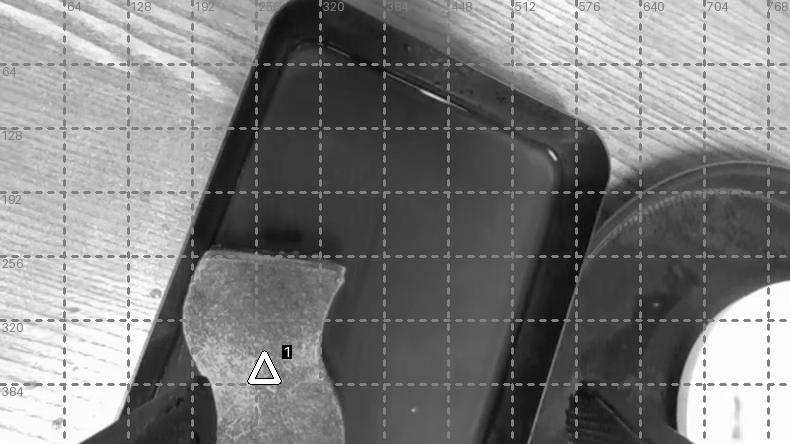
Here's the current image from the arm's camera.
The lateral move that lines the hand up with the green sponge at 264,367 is 5.8 cm to the left.
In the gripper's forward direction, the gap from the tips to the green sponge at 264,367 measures 8.9 cm.
